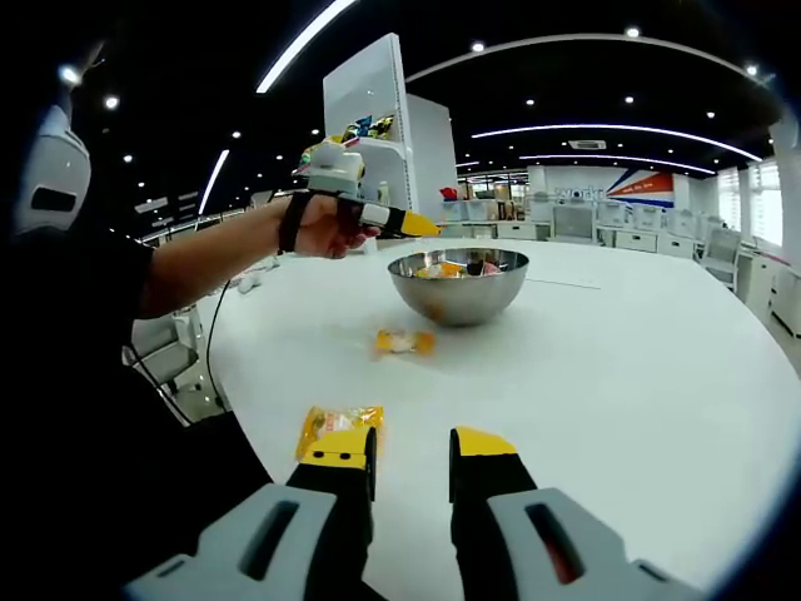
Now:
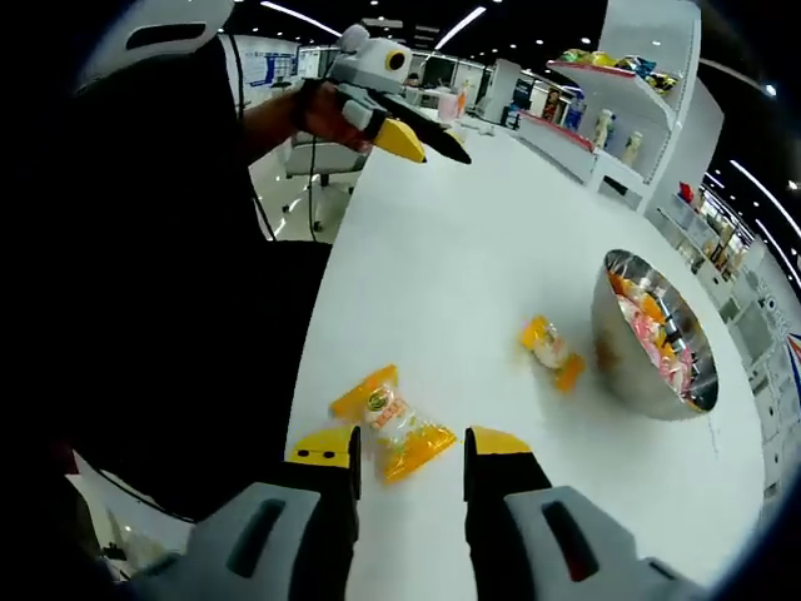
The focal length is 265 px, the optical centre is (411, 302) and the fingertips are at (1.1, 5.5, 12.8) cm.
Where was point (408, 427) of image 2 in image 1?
[348, 420]
